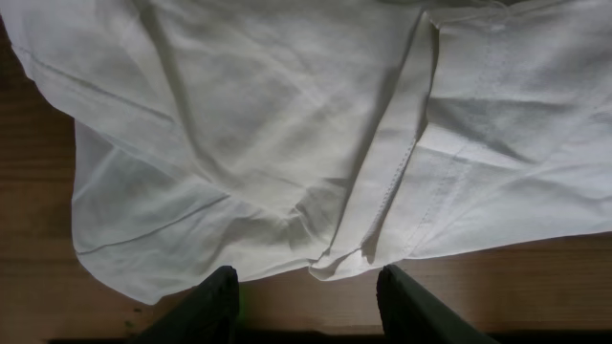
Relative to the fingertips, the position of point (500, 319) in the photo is lower.
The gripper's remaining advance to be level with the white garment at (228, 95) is 7.4 cm.
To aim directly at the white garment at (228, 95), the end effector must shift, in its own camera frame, up.
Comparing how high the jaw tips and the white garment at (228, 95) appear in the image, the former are lower.
